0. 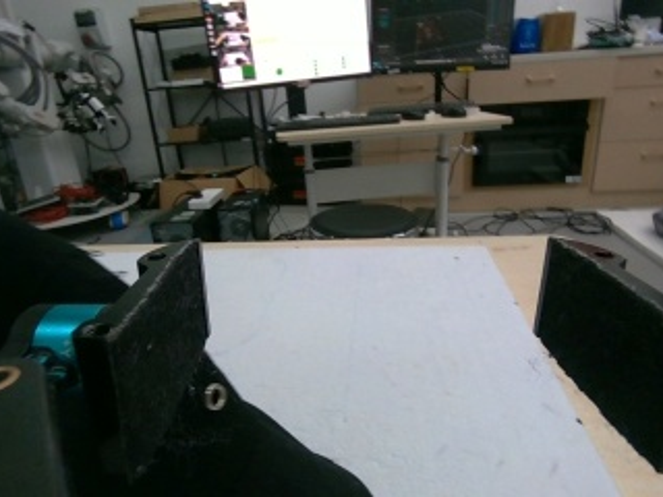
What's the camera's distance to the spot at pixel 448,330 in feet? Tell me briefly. 1.1 feet, roughly.
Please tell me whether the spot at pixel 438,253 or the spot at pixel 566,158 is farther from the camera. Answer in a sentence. That would be the spot at pixel 566,158.
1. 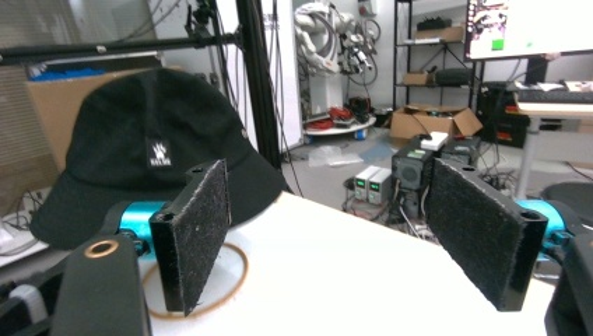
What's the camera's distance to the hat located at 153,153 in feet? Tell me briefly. Estimated at 1.1 feet.
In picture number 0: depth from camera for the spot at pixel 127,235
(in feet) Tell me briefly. 8.7 feet from the camera.
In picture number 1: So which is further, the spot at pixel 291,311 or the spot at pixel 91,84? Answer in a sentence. The spot at pixel 91,84 is farther.
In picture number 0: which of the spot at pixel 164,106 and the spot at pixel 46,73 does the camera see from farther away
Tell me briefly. The spot at pixel 164,106.
